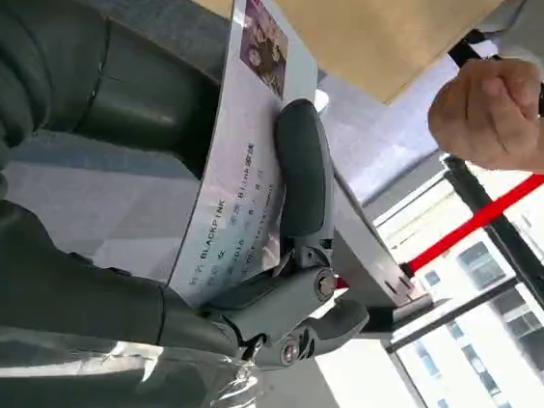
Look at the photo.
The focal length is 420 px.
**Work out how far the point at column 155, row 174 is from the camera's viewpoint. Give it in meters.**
1.824

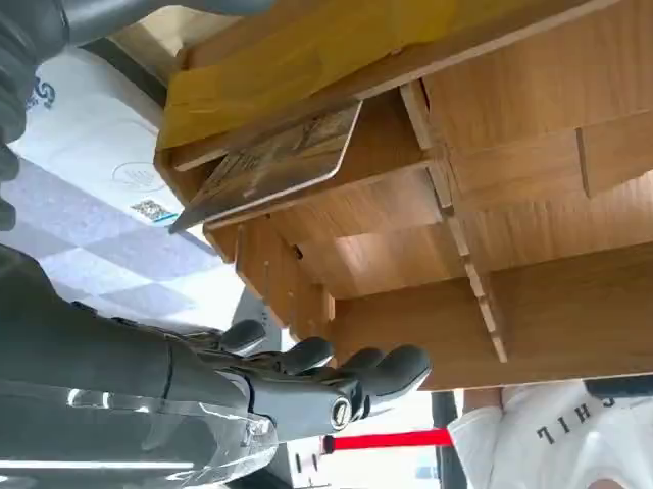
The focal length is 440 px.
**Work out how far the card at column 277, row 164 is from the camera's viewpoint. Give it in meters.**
0.130

